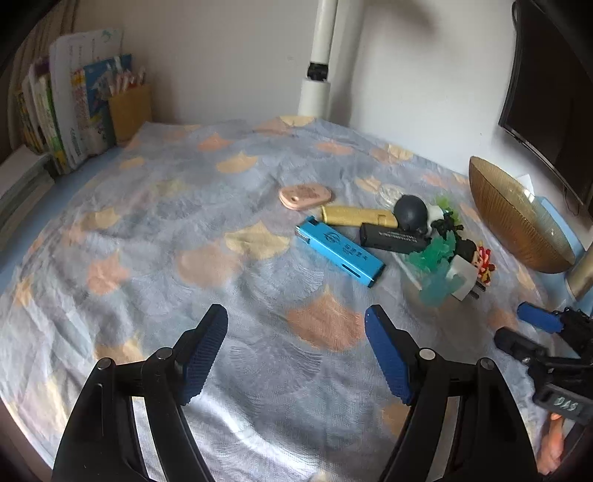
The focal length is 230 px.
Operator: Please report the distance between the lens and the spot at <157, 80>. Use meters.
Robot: Around 0.331 meters.
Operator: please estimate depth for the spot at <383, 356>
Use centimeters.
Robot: 8.3 centimeters.
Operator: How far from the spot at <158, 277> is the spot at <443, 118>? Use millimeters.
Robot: approx 536 millimeters
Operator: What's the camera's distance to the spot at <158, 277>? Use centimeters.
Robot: 15.6 centimeters or so.
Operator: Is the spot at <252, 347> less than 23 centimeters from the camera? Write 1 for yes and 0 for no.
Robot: 1
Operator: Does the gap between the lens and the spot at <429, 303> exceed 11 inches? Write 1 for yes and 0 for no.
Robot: 0
